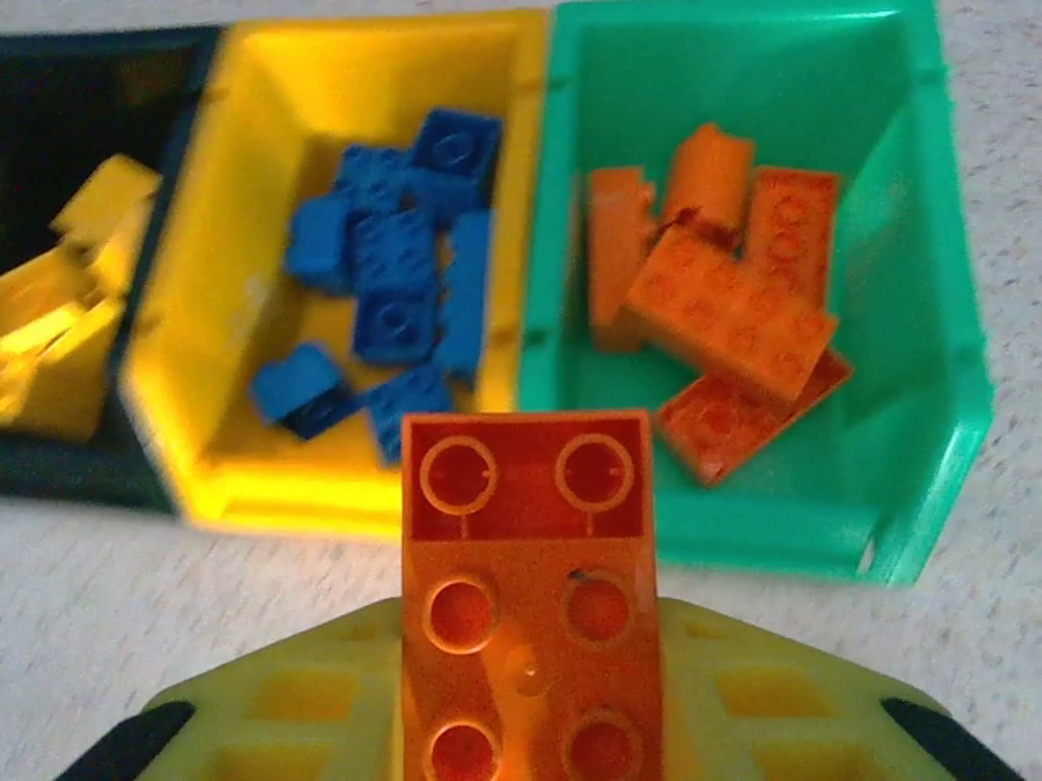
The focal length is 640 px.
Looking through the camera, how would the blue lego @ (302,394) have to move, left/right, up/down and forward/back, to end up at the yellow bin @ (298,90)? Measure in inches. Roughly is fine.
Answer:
0 inches to the left, 5 inches up, 1 inch forward
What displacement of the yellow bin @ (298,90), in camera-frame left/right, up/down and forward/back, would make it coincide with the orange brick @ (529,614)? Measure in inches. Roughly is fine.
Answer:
4 inches to the right, 6 inches down, 7 inches back
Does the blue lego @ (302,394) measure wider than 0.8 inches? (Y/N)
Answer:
Y
